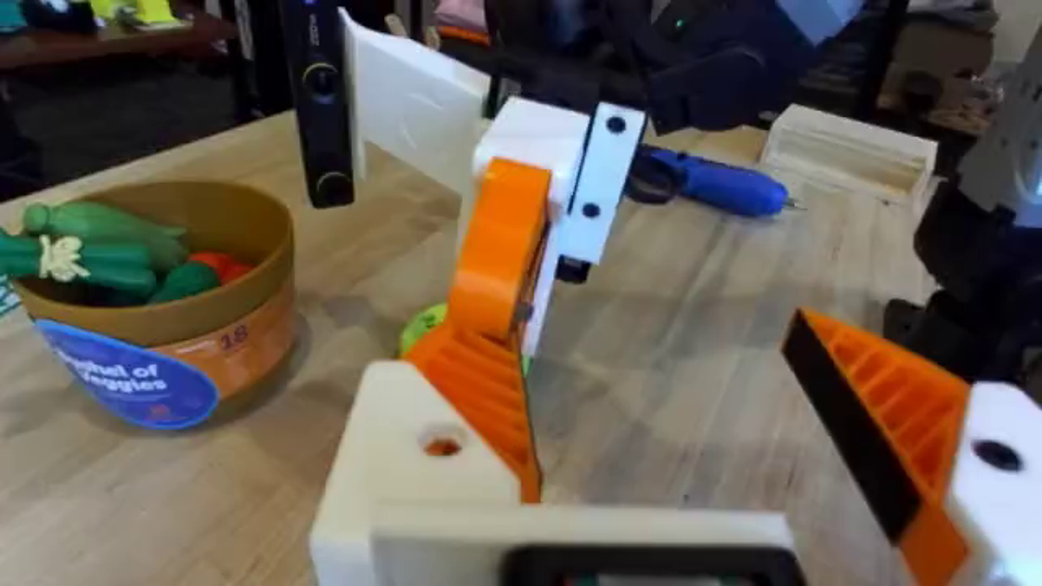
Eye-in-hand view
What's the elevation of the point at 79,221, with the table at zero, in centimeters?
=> Its height is 10.2 cm.
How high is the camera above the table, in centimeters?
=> It's 28.4 cm up.
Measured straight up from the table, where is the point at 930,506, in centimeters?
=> It's 21.5 cm up.
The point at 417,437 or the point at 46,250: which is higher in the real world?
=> The point at 417,437 is higher.
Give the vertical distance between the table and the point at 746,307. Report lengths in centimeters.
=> Its height is 0.0 cm.
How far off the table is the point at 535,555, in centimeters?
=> It's 22.4 cm up.
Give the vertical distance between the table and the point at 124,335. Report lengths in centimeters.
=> Its height is 8.5 cm.
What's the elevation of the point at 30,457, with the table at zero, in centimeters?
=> Its height is 0.0 cm.
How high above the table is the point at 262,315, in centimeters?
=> It's 7.2 cm up.
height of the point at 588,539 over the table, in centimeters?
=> Its height is 22.6 cm.
